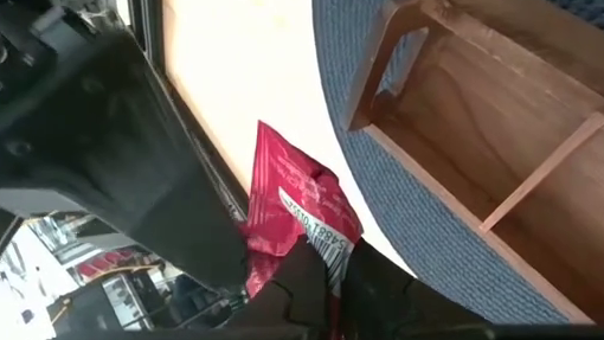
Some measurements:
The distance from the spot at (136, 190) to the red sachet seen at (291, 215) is 4.3cm.
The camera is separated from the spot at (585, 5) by 15.0cm.
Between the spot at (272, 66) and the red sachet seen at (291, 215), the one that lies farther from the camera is the spot at (272, 66).
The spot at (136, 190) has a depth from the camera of 10.3cm.
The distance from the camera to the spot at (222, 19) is 38.0cm.
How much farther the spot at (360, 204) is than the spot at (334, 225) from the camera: 23.1cm.
